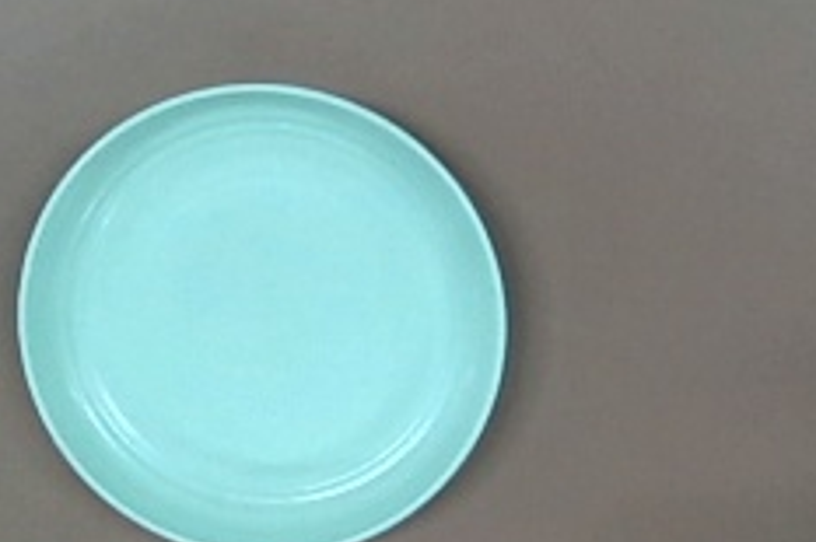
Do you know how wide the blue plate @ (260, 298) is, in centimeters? 19.9 cm.
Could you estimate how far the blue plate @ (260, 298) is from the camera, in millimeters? 573 mm.
